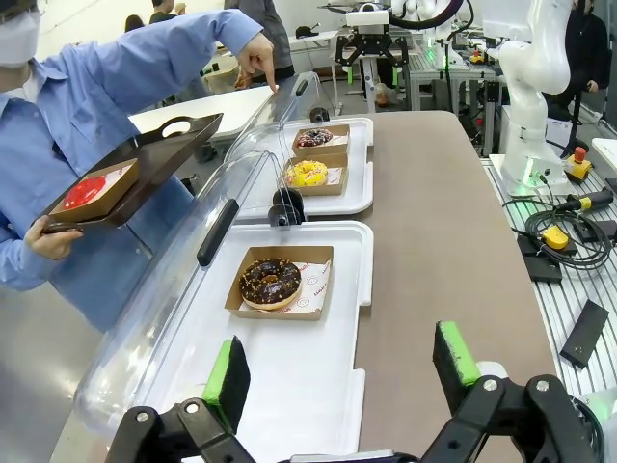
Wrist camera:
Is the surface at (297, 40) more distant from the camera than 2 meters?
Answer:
Yes.
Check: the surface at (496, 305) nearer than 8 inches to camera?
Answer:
No.
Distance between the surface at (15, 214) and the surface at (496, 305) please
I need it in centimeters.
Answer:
77.1
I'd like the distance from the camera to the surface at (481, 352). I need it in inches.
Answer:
15.4
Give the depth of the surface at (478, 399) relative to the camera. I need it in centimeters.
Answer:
8.5
